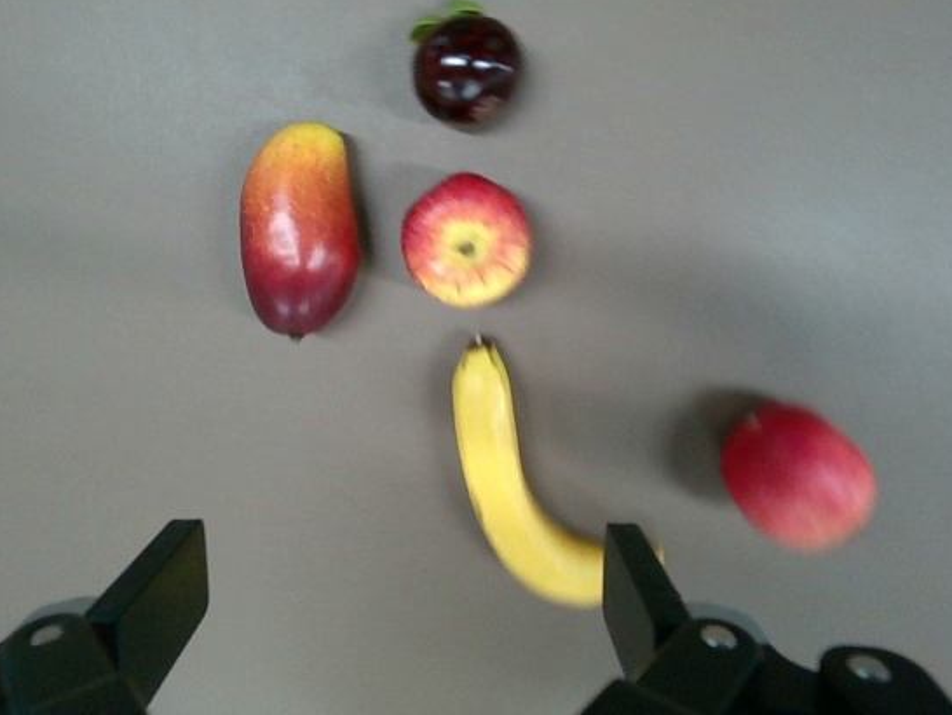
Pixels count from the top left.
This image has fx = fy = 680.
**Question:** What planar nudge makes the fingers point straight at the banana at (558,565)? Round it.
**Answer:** right by 8 cm, down by 12 cm

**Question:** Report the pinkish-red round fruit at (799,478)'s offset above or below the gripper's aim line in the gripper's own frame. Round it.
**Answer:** down by 5 cm

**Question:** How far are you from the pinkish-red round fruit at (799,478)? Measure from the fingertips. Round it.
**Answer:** 29 cm

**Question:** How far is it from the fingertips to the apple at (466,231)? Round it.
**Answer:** 22 cm

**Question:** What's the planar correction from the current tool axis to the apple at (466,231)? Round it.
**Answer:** right by 2 cm, up by 8 cm

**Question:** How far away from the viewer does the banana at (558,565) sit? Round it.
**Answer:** 42 cm

